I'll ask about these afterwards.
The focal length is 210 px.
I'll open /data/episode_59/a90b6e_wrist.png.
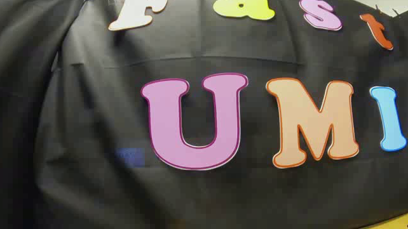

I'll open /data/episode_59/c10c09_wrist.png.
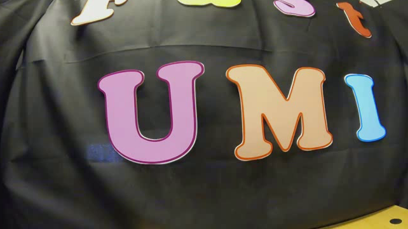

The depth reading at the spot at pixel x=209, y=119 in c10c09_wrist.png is 56.3 cm.
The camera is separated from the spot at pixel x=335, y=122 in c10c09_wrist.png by 58.1 cm.
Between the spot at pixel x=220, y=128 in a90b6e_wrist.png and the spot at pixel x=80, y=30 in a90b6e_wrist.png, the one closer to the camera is the spot at pixel x=220, y=128 in a90b6e_wrist.png.
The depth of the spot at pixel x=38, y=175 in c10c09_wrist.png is 47.2 cm.
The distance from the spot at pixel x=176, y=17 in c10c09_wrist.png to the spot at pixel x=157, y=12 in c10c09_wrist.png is 7.5 cm.
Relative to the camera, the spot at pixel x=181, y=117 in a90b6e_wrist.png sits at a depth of 60.6 cm.
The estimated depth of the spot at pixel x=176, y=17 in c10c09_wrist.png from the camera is 63.1 cm.
